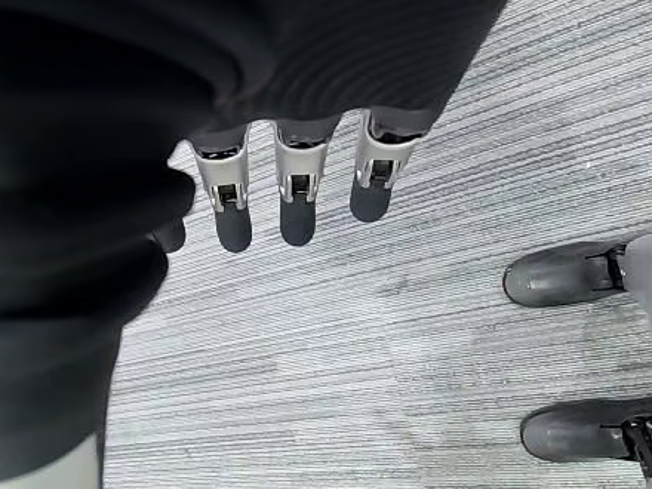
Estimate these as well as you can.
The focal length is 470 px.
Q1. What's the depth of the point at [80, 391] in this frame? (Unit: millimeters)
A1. 61 mm

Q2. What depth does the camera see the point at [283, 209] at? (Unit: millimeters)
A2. 171 mm

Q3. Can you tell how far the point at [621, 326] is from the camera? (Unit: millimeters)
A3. 592 mm

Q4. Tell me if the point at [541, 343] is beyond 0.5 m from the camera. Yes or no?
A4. yes

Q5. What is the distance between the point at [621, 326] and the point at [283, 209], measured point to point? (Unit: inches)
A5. 22.0 in

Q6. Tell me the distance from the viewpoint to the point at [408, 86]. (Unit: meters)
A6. 0.097 m

